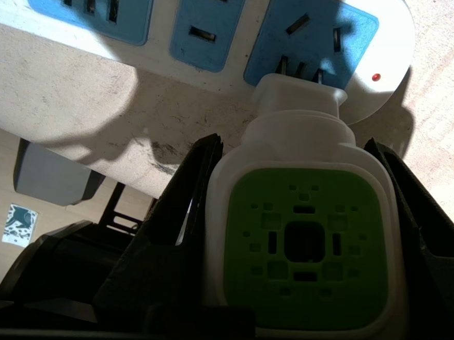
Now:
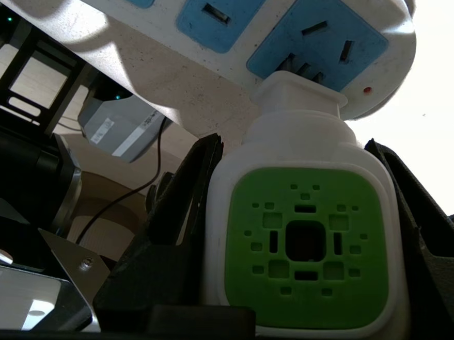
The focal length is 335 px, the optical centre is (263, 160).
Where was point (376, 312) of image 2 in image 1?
on the gripper
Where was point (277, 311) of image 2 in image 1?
on the gripper
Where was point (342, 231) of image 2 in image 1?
on the gripper
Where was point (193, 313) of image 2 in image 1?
on the gripper
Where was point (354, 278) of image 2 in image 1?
on the gripper
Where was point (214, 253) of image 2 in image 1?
on the gripper
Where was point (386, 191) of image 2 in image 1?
on the gripper
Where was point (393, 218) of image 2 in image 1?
on the gripper
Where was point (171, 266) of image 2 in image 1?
on the gripper
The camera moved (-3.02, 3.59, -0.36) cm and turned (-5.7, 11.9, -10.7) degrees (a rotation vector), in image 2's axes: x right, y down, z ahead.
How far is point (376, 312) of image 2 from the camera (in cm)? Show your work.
Same point in image 1: it moves with the camera, so can't triangulate
Depth by eye ≈ 7.4 cm
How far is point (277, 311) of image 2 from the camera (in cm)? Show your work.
Same point in image 1: it moves with the camera, so can't triangulate
Depth by eye ≈ 7.3 cm
